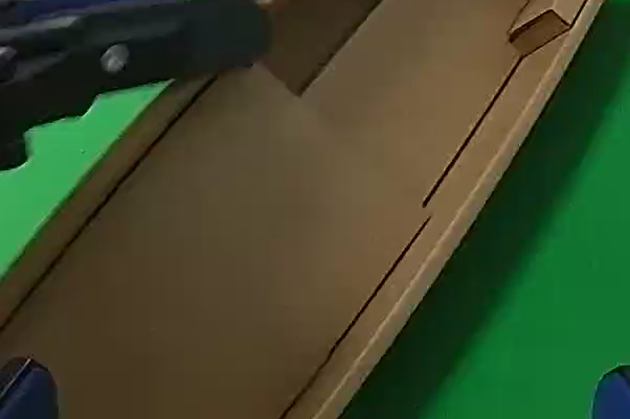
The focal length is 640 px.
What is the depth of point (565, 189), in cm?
17.5
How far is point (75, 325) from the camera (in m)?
0.128
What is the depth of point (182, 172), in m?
0.140
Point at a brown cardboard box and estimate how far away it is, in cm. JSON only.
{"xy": [210, 298], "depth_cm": 14.0}
